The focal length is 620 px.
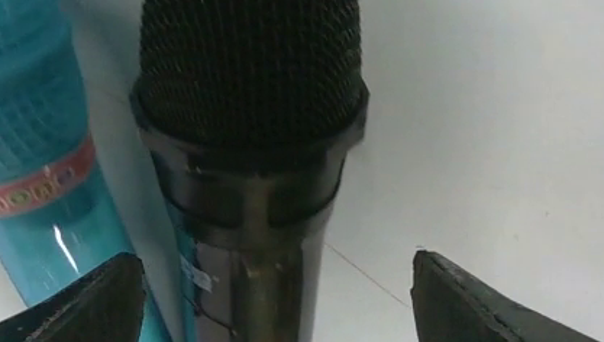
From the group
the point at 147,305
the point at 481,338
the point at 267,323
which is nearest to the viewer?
the point at 481,338

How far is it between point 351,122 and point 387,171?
0.162ft

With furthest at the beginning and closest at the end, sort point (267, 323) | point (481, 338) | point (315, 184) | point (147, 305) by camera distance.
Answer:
point (147, 305), point (267, 323), point (315, 184), point (481, 338)

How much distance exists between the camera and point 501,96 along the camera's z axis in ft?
0.50

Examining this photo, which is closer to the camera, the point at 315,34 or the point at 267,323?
the point at 315,34

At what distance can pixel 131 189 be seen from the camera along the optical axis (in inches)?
7.20

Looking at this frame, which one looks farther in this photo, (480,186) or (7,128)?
(480,186)

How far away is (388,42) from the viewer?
0.15 meters

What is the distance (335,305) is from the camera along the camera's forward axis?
0.641 ft

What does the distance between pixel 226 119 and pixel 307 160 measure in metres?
0.02

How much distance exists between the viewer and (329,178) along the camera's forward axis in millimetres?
124

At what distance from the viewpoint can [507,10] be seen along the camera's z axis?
0.14 meters

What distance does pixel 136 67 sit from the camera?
16.2 cm

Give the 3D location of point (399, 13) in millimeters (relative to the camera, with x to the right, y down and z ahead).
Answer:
(22, -36, 145)

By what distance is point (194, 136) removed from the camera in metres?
0.11

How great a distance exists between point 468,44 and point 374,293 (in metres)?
0.08

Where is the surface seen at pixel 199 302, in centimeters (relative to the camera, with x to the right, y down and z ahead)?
(-2.5, 3.2, 14.8)

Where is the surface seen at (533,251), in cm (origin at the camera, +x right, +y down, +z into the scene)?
(6.4, 2.2, 17.4)

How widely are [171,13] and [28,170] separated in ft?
0.19

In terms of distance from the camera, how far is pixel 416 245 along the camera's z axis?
179mm

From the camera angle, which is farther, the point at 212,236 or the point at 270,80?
the point at 212,236

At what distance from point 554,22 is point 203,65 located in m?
0.08
